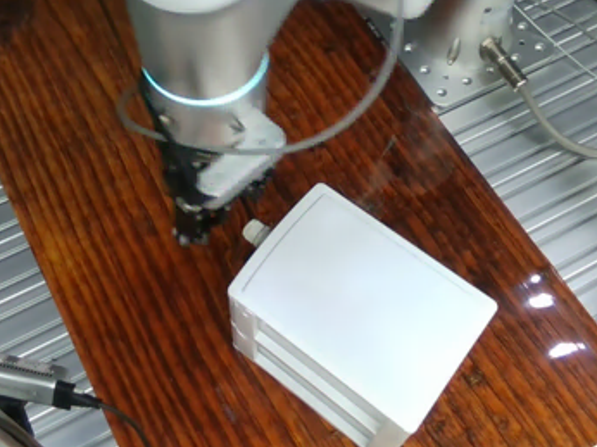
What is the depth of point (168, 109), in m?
0.625
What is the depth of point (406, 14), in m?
0.595
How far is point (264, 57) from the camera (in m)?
0.603
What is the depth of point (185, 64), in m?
0.554
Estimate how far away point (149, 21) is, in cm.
52.4
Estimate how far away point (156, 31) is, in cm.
53.0
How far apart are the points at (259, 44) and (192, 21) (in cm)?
7.7
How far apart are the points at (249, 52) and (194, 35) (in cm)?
5.6
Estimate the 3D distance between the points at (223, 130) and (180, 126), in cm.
3.5
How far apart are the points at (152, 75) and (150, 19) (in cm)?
7.9
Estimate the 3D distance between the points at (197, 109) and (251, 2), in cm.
12.5
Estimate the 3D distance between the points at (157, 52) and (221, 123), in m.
0.097
